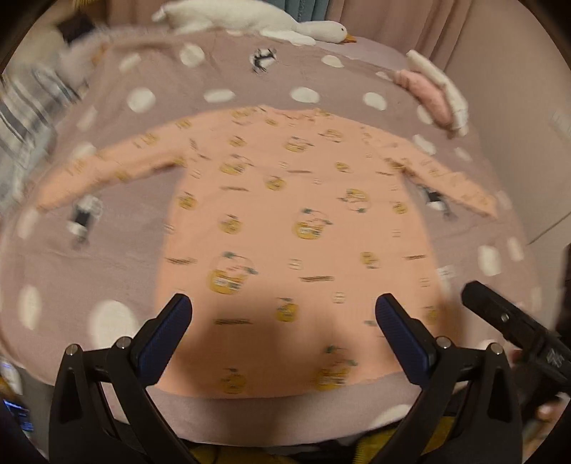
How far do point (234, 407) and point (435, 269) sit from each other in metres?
0.295

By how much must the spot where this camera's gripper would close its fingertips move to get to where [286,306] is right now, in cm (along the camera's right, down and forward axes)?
(0.1, 3.7, 7.6)

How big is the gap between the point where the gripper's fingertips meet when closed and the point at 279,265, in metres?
0.098

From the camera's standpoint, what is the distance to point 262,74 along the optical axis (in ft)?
1.465

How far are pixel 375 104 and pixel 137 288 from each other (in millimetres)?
626

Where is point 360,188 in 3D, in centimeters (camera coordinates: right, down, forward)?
(10.9, -6.5, 30.4)

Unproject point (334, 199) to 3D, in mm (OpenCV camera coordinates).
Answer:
(65, -45, 285)

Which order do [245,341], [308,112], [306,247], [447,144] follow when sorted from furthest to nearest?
[447,144], [308,112], [306,247], [245,341]

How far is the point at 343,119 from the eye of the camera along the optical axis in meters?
0.403

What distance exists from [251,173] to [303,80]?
352mm

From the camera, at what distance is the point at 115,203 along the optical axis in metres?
0.239

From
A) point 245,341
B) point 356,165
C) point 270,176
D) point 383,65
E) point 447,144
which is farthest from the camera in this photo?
point 383,65

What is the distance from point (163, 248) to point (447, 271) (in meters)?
0.376

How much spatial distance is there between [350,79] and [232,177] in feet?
1.521

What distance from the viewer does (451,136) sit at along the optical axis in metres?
0.505

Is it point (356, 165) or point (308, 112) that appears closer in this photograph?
point (356, 165)

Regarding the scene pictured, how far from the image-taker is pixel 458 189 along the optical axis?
365 mm

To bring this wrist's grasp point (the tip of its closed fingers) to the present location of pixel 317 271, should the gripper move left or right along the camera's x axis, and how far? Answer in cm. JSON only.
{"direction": "right", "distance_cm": 3.3}

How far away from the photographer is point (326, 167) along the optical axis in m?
0.317

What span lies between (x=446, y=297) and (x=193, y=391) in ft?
1.053

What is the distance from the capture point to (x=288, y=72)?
1.470ft

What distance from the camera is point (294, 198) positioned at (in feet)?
0.910

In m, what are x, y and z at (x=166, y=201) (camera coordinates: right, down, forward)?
(-0.156, -0.042, 0.253)

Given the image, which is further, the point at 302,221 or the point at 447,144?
the point at 447,144

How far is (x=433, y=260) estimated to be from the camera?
0.257 m

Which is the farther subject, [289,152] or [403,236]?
[289,152]

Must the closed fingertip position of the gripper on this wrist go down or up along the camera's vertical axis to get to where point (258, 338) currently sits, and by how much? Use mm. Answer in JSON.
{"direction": "down", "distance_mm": 63}
